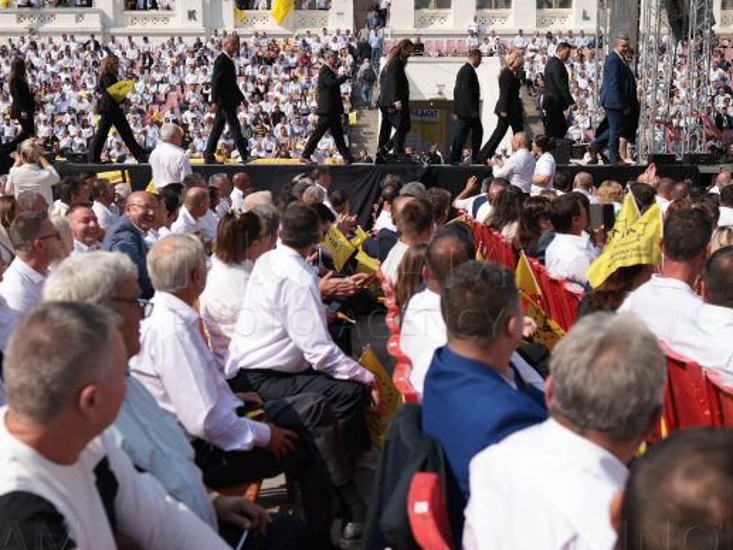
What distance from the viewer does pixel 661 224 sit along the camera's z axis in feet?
15.7

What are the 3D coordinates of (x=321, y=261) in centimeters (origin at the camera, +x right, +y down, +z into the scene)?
(-39, -11, 690)

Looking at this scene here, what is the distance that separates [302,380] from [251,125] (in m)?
22.4

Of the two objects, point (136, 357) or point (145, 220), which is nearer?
point (136, 357)

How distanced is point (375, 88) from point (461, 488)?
24.5 m

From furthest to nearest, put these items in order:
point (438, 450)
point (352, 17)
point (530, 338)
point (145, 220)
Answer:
point (352, 17) > point (145, 220) > point (530, 338) > point (438, 450)

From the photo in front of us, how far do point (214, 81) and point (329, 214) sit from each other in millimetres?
5633

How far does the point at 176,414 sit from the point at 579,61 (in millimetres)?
26802

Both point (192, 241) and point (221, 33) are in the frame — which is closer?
point (192, 241)

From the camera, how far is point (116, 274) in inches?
100.0

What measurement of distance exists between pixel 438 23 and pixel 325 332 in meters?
32.2

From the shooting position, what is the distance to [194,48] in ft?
103

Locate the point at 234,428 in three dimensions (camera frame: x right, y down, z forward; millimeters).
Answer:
(-522, 607, 3186)

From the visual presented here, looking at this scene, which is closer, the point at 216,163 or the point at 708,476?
the point at 708,476

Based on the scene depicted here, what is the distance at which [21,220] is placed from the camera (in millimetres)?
4334

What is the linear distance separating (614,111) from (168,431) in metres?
11.0

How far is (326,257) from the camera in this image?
7.04 m

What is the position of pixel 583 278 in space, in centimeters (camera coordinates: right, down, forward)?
(142, 2, 536)

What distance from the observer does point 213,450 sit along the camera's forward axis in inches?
129

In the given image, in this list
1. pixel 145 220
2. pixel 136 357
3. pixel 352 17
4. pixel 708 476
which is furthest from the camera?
pixel 352 17

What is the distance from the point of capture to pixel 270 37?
107 ft

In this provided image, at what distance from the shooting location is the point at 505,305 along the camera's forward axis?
2441 millimetres

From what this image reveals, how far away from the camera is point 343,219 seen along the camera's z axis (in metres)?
8.47
